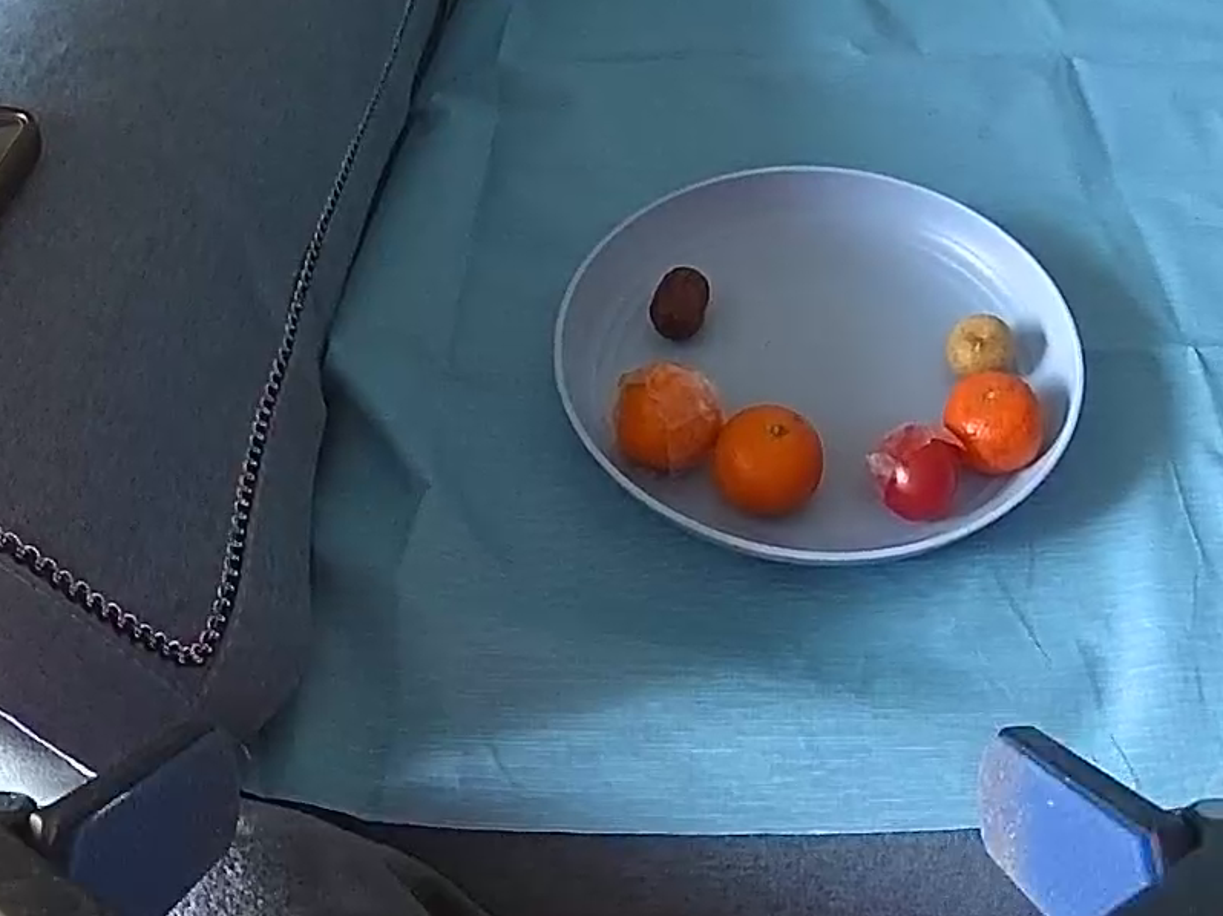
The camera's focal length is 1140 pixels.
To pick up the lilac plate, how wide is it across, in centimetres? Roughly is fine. approx. 20cm
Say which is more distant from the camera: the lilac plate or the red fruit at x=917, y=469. the lilac plate
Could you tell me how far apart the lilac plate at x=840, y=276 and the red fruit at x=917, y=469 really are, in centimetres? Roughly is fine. approx. 12cm
